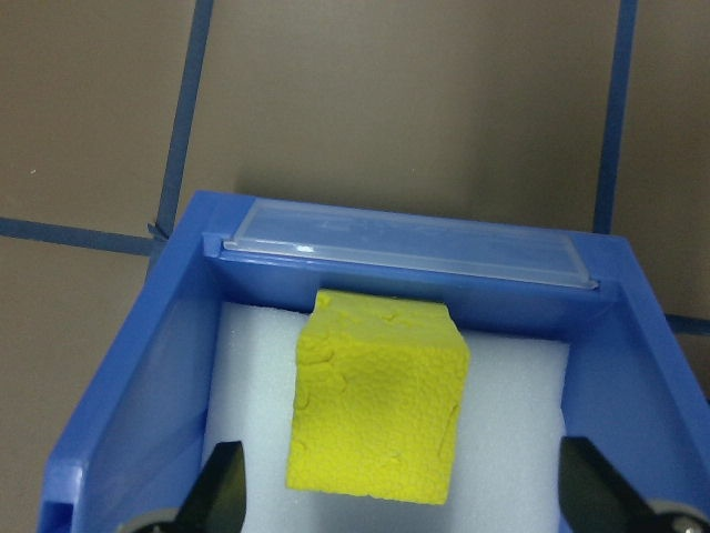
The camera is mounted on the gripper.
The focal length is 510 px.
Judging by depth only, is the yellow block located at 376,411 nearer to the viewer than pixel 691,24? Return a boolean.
True
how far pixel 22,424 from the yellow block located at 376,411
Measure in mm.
About 215 millimeters.
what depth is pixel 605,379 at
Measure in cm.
21.2 centimeters, roughly.
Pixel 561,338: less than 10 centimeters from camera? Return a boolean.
False
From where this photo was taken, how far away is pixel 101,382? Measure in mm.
About 157 millimeters from the camera.
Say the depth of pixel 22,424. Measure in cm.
27.6 centimeters from the camera.
